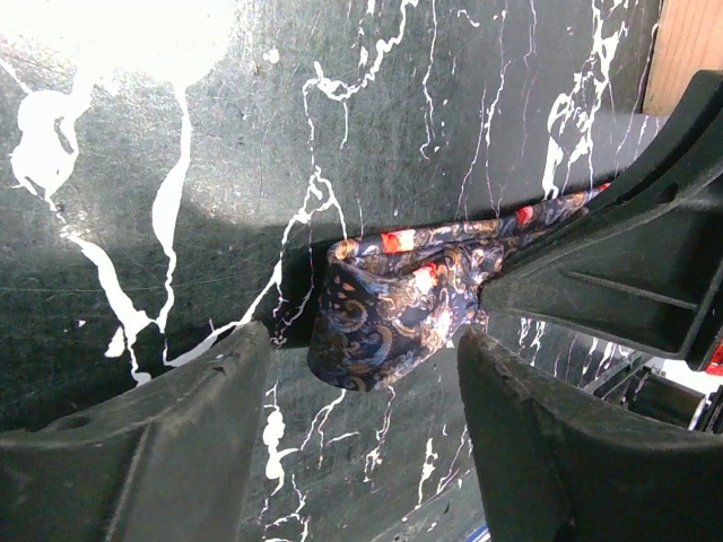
* **measured depth of the spot at (247,191):** 0.13 m.
* **measured depth of the spot at (586,427):** 0.07 m.
* **measured depth of the spot at (245,381):** 0.12 m.
* **measured depth of the spot at (128,250):** 0.12 m.
* **measured depth of the spot at (540,341):** 0.30 m.
* **measured depth of the spot at (320,52):** 0.14 m.
